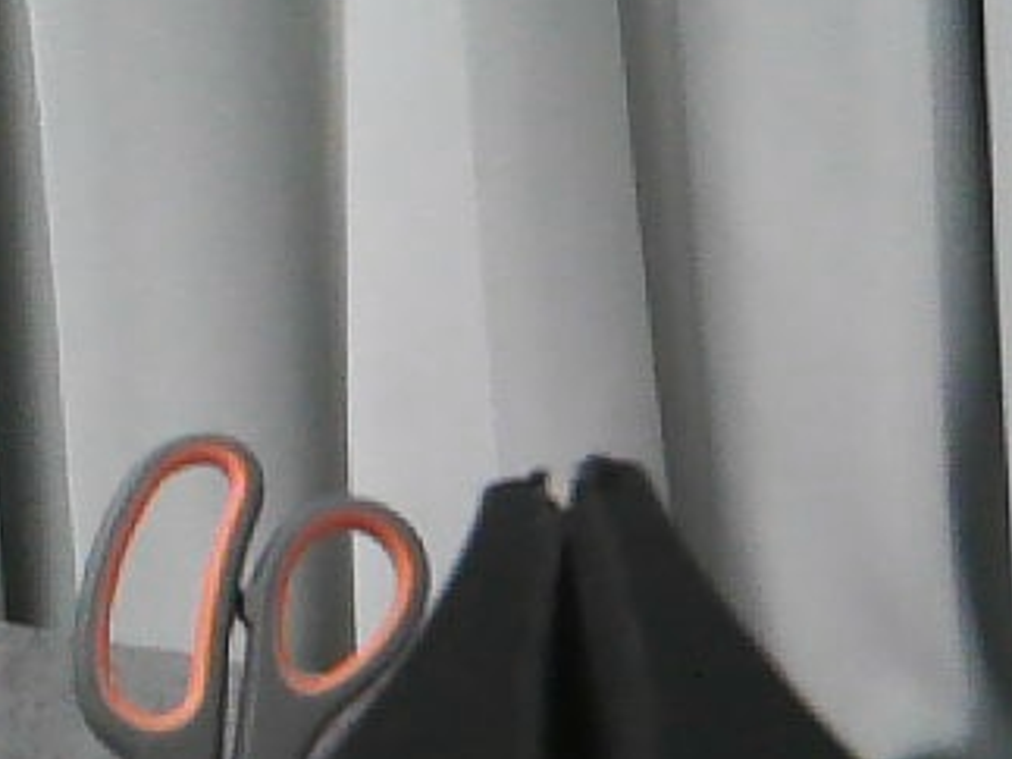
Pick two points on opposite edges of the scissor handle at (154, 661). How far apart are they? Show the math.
Physical size ≈ 3.2 cm
Edges: (74, 651), (223, 671)
Size in pixels = √((223 − 74)² + (671 − 651)²) = 150 px
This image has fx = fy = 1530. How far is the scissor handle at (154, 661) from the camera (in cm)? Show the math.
Distance from the camera = focal length × physical size / size in pixels = 1530 × 3.2 / 150 = 32.6 cm
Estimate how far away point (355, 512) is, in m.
0.368
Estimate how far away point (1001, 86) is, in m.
0.487
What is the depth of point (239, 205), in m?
0.578
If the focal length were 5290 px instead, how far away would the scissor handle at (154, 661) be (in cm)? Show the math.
Distance from the camera = focal length × physical size / size in pixels = 5290 × 3.2 / 150 = 112.9 cm
